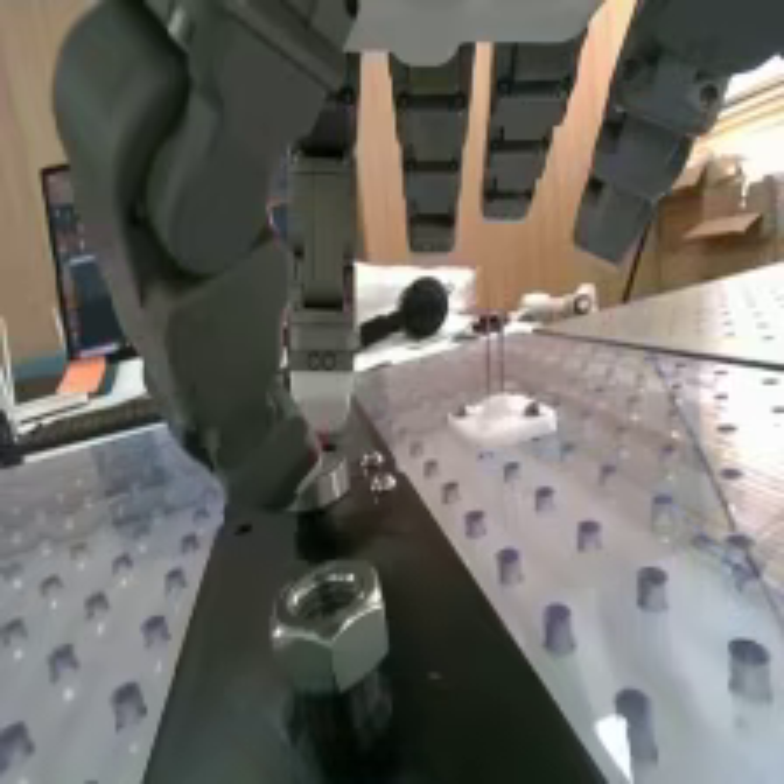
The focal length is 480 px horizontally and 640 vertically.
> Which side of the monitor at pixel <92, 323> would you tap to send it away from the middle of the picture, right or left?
right
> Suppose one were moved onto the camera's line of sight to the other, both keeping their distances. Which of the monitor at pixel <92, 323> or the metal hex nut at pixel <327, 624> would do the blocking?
the metal hex nut
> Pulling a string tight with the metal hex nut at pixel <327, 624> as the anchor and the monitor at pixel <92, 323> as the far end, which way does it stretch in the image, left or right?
left
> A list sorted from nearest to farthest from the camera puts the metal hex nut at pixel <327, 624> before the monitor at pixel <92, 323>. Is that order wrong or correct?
correct
